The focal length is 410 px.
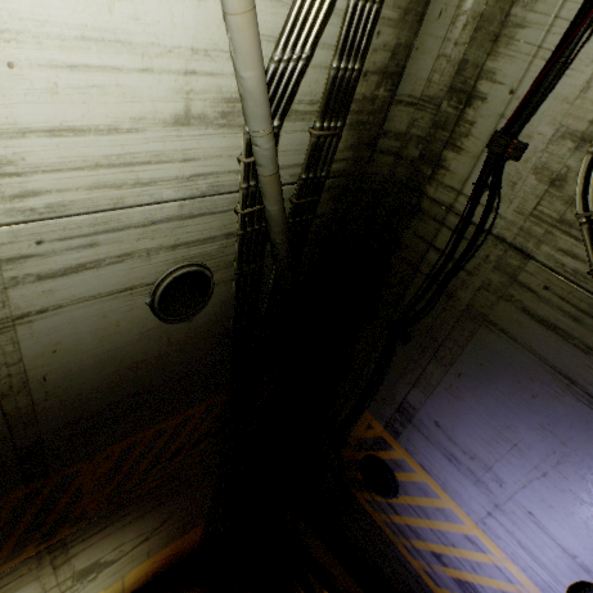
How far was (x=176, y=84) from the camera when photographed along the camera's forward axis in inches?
128

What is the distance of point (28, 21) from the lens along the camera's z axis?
2390 mm

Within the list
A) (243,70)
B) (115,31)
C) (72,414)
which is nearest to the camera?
(115,31)

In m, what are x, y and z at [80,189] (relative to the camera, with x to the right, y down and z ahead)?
(-1.80, -0.89, 3.25)

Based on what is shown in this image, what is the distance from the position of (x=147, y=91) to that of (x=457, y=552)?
789 centimetres

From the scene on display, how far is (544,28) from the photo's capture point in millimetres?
4257

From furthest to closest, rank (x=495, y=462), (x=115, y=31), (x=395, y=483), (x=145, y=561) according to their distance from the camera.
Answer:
(x=145, y=561)
(x=395, y=483)
(x=495, y=462)
(x=115, y=31)

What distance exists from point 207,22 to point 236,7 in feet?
0.99

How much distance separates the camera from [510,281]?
5193mm

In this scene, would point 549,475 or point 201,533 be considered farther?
point 201,533

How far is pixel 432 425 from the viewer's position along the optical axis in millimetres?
6656

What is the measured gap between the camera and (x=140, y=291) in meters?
4.39

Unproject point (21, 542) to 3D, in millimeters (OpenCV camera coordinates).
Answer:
(-4123, 3657, 5915)

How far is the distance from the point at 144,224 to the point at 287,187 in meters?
1.81

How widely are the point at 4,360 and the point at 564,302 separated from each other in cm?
591

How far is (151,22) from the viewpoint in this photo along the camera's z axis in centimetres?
285

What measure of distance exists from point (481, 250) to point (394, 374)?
2574mm

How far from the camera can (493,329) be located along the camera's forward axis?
5.52 m

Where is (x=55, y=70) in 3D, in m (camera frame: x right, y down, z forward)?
(-1.64, -1.54, 2.64)

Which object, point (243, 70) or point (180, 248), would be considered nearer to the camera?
point (243, 70)

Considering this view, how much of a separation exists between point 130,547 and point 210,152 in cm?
883

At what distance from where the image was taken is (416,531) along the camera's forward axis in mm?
7583

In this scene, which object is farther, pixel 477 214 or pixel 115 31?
pixel 477 214
